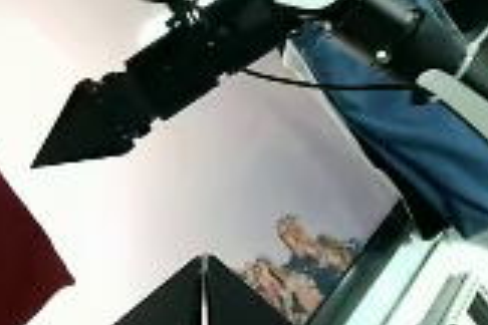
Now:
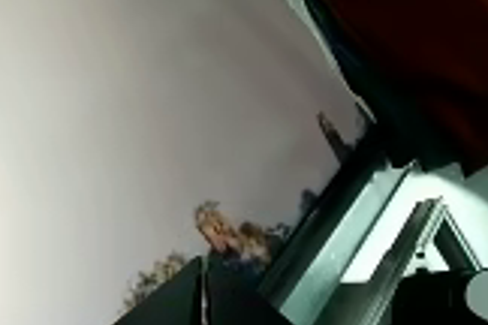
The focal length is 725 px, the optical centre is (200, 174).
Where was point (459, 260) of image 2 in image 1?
out of view
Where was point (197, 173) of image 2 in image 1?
[218, 247]
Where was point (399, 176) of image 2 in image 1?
[428, 247]
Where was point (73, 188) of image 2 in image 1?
[97, 262]
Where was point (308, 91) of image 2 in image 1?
[329, 168]
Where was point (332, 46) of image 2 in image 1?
[349, 125]
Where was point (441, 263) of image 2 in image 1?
out of view
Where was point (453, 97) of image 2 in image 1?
[470, 168]
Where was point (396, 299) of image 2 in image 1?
out of view
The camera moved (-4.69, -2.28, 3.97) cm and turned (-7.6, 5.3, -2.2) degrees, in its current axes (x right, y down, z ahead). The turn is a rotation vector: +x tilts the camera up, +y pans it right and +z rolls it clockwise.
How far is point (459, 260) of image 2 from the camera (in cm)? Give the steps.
Same point in image 1: out of view, so can't triangulate
Depth by eye ~ 93.1 cm
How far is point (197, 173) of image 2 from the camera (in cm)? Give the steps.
Same point in image 1: (218, 247)
Lens distortion: small
With the camera's turn undone = (218, 247) rotated by (7.6, -5.3, 2.2) degrees = (150, 150)
Shift in x = 150 - 197 = -47 px
Pixels from centre = 150 - 200 = -50 px
Depth = (focal length * move right - pixels from centre * move ahead) / shift = (725 * (-4.69) - (-50) * 3.97) / (-47) = (-3400.25 - (-198.5)) / (-47) = -3201.75 / (-47) = 68.1 cm
